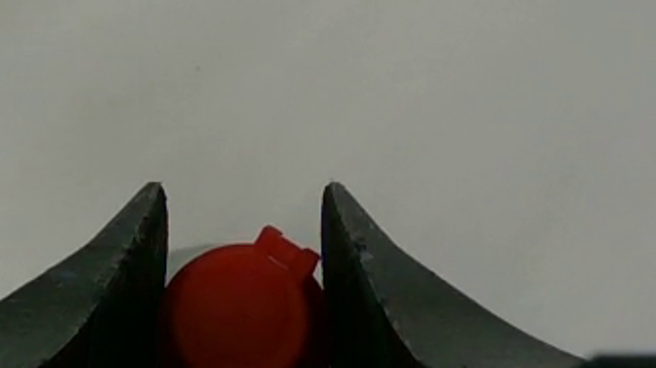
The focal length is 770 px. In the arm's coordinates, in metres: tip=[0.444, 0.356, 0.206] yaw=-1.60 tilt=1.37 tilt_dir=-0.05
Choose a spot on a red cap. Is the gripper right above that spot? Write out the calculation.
Red cap: pixel (239, 318)
Spot straight below the gripper: (202, 360)
Error right in the picture ~ -0.003 m
Error up in the picture ~ -0.027 m, ignoring height (the point only appears above the landing spot because of the viewpoint)
Picture right, in the arm's axes = (cos(yaw), sin(yaw)) = (cos(-1.60), sin(-1.60)) = (-0.029, -1.000)
Picture up, in the arm's axes = (-sin(yaw), cos(yaw)) = (1.000, -0.029)
Move = error right * picture right + error up * picture up = -0.003 * (-0.029, -1.000) + (-0.027) * (1.000, -0.029) = (-0.027, 0.004) m
New position = tip + move = (0.444, 0.356) + (-0.027, 0.004) = (0.417, 0.360) m
Distance to move = sqrt((-0.027)**2 + 0.004**2) = 0.027 m
Lined up (within 0.02 m)? 0.027 >= 0.02, so no
